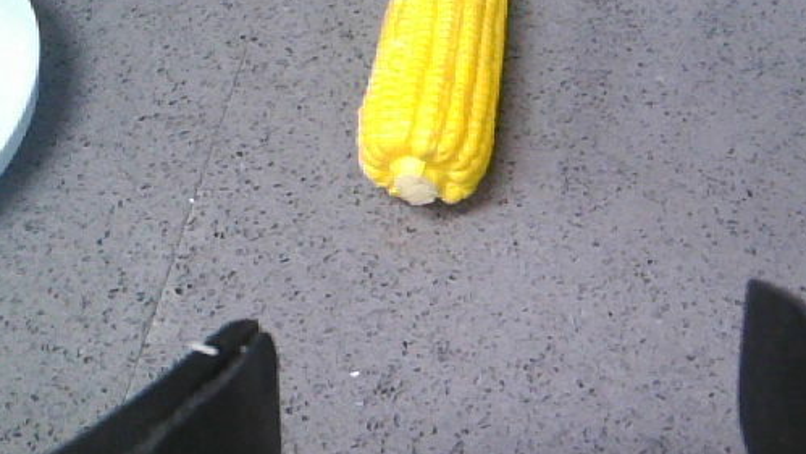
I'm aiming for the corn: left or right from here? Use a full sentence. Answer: To line up with the corn, the gripper must shift left.
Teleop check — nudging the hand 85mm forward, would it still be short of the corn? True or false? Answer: True
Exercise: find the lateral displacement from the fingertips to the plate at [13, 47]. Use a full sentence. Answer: The lateral offset of the plate from the gripper fingertips is 206mm left.
